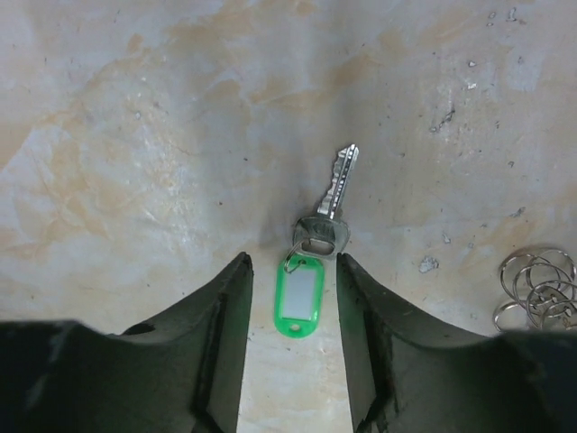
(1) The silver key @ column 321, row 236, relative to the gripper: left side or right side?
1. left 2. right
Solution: 2. right
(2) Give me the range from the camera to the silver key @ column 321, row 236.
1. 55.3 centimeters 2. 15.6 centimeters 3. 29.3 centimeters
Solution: 2. 15.6 centimeters
